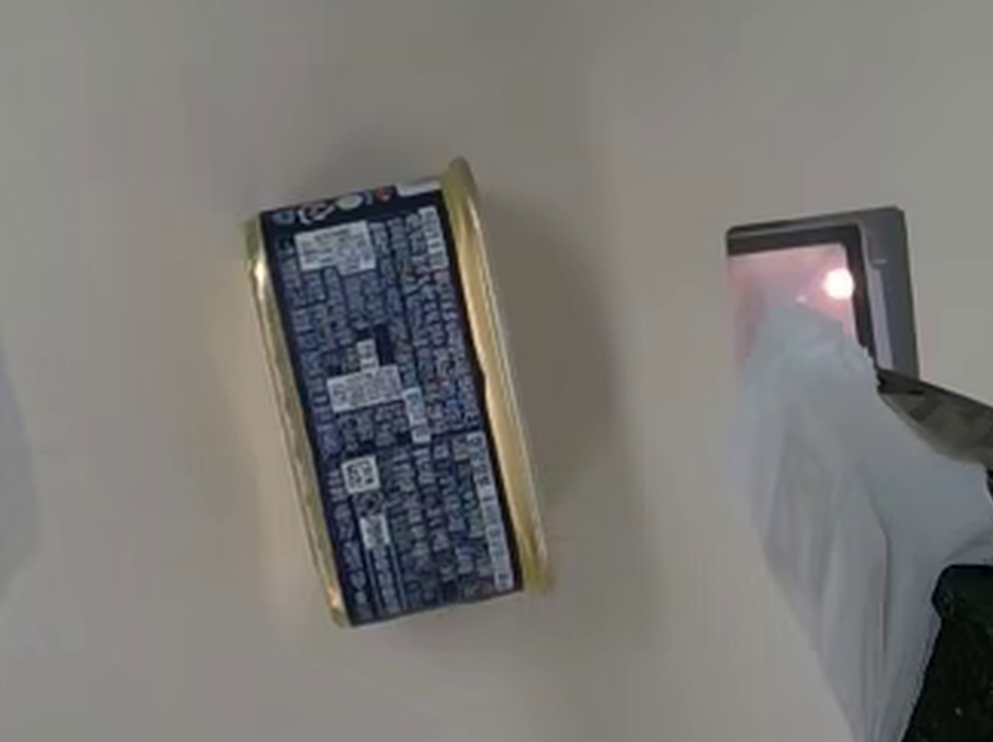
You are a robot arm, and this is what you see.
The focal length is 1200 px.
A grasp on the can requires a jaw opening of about 4.9 centimeters.
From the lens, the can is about 25.1 centimeters away.
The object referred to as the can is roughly 9.0 centimeters long.
